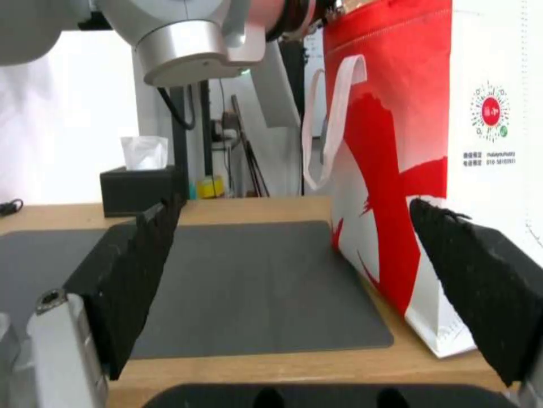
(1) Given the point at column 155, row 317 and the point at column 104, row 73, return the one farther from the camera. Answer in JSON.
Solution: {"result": "point at column 104, row 73"}
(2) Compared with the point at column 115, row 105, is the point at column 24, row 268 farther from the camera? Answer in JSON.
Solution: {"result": false}
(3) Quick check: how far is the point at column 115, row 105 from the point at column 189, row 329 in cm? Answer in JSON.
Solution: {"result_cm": 73.6}
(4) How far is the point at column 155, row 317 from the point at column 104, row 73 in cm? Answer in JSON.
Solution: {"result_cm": 72.8}
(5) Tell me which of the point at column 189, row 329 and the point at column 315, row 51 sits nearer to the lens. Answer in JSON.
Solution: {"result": "point at column 189, row 329"}
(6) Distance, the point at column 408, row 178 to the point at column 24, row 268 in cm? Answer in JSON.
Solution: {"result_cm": 60.0}
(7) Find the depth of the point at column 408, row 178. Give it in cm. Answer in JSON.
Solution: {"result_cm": 28.5}
